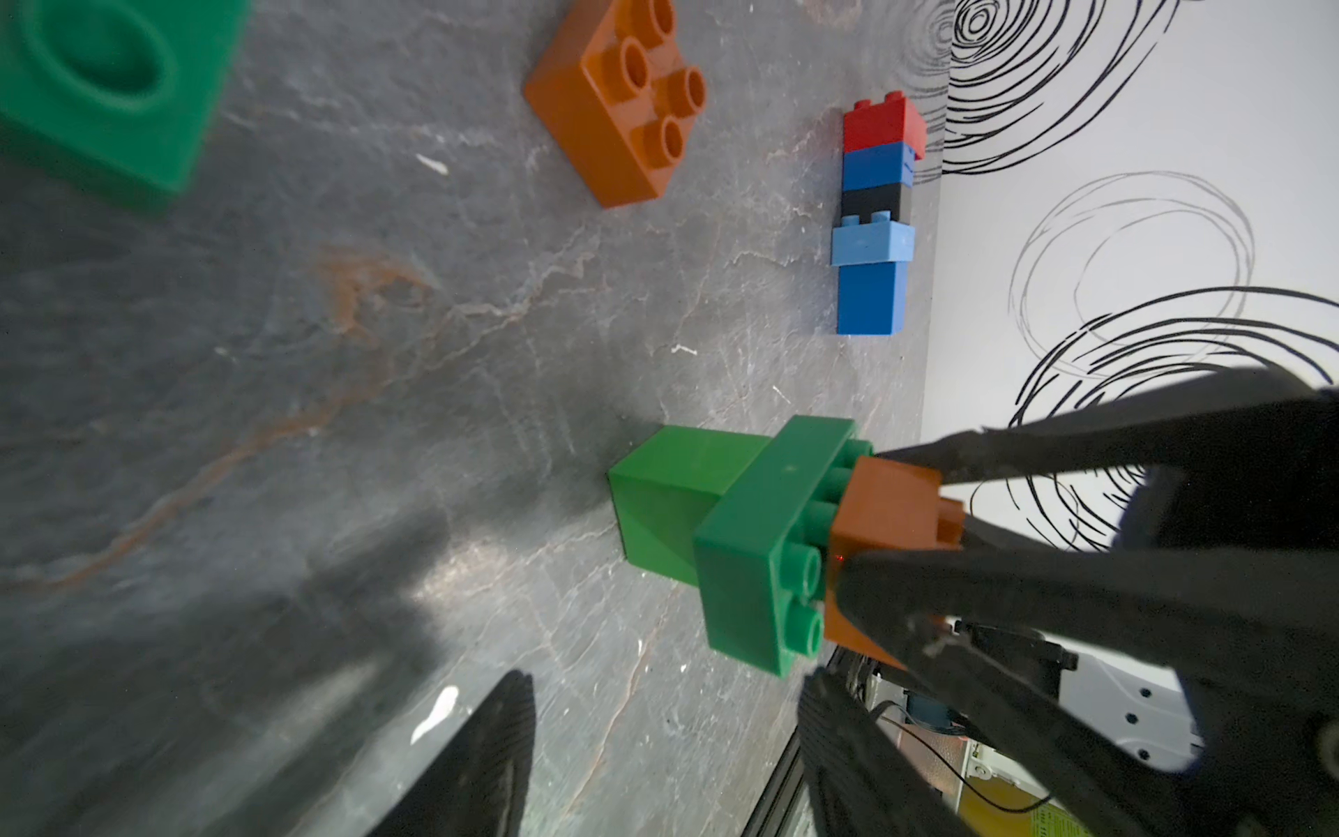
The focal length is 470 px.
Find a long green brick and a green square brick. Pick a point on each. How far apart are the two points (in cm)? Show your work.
Long green brick: at (667, 483), depth ≈ 12.5 cm
Green square brick: at (760, 538), depth ≈ 9.6 cm
Difference across the image ≈ 2.0 cm
Depth difference = 12.5 − 9.6 = 2.9 cm
Total distance = √(difference across the image² + depth difference²) = √(2.0² + 2.9²) = 3.5 cm
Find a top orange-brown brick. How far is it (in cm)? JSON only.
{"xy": [616, 94], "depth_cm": 9.7}
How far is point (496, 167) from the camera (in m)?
0.10
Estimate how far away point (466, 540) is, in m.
0.10
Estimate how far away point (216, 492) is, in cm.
6.9
